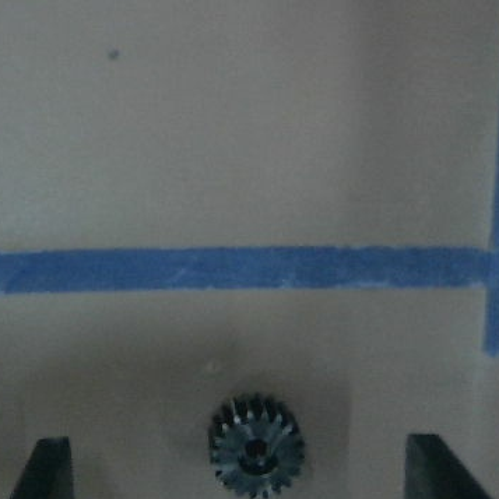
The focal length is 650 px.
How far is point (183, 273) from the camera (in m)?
0.152
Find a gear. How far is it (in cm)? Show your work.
Pixel: (257, 446)
Opposite edges: (257, 394), (257, 495)
Size in the image = 495 - 394 = 101 px
Physical size ~ 2.3 cm
Depth = focal length * physical size / size in the image = 650 * 2.3 / 101 = 14.8 cm
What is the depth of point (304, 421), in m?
0.158
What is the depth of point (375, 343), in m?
0.156
